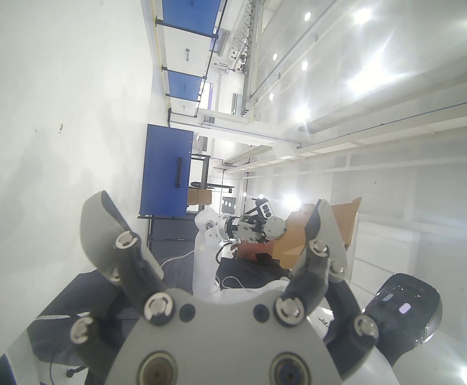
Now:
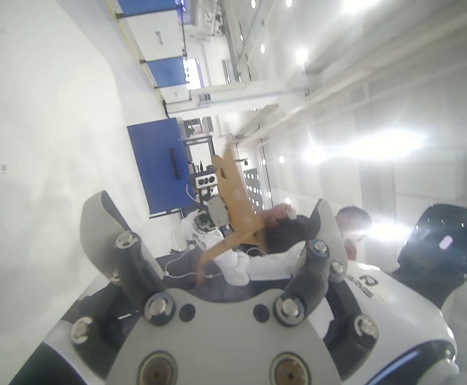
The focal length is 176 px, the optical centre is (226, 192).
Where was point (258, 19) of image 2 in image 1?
[276, 72]
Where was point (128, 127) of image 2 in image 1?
[148, 125]
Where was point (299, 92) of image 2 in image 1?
[293, 144]
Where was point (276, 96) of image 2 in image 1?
[272, 140]
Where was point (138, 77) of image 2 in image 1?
[154, 79]
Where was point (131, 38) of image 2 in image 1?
[161, 44]
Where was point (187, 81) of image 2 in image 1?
[198, 100]
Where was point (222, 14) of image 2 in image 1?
[246, 55]
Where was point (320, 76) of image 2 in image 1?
[313, 136]
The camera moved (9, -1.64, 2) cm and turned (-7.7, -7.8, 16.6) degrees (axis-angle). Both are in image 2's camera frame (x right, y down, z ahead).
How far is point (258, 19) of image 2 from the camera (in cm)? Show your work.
In image 1: (276, 72)
Lens distortion: too large to triangulate
Depth ≈ 460.5 cm
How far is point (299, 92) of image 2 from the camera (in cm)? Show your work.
In image 1: (293, 144)
Lens distortion: small
Corrected for the turn = (293, 144) rotated by (7.7, 7.8, -16.6) degrees = (304, 91)
Disparity in x = 304 − 299 = 5 px, too small to triangulate
Depth ≈ 586.7 cm
